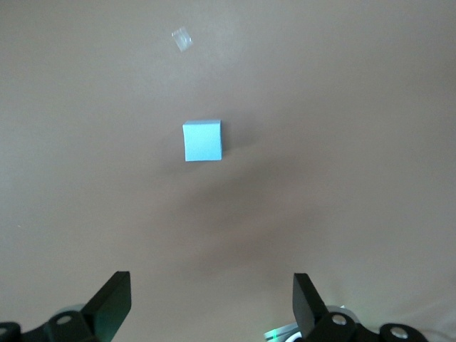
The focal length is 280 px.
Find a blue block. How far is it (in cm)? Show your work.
Position in the image: (201, 133)
Opposite edges: (201, 120), (203, 160)
Apparent span = √((203 − 201)² + (160 − 120)²) = 40 px
Physical span ≈ 6.4 cm
Depth = focal length × physical span ÷ apparent span = 280 × 6.4 ÷ 40 = 44.8 cm
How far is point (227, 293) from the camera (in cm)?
60.4
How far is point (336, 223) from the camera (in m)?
0.562
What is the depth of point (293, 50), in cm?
46.5
